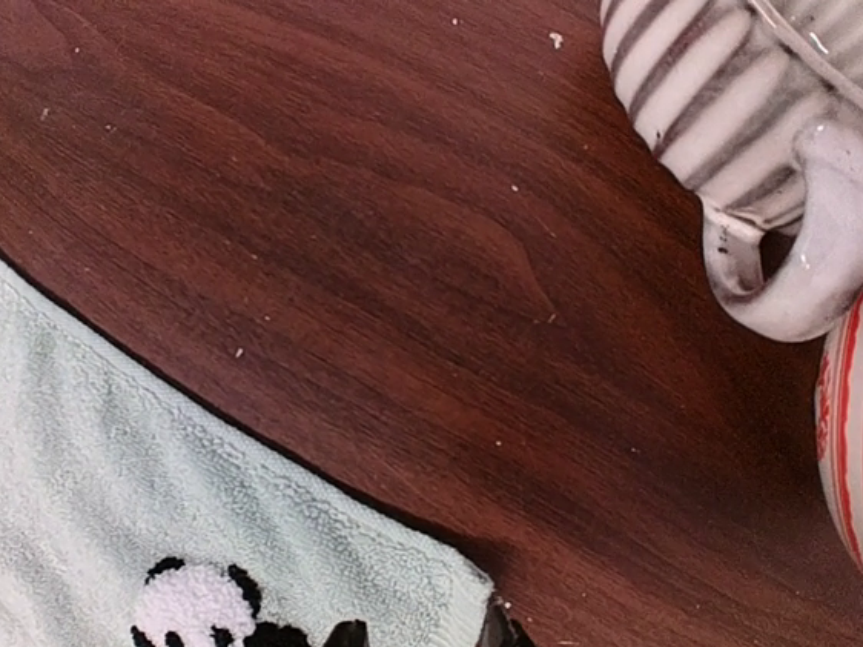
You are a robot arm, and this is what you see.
Prompt: Would the panda get closer to the centre if the camera's view shifted left?
Response: yes

Prompt: With 12 o'clock as straight ahead, which is closer to the direction of the panda for a viewer at the camera looking where it looks: 3 o'clock or 9 o'clock?
Response: 9 o'clock

